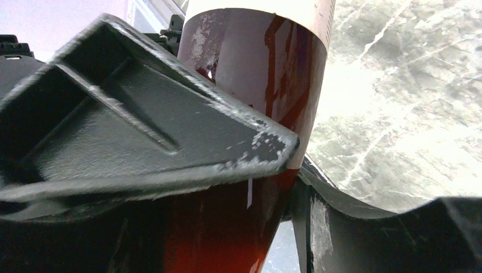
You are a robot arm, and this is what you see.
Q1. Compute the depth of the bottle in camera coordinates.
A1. roughly 0.092 meters

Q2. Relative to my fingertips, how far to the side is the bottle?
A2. right by 0.009 meters

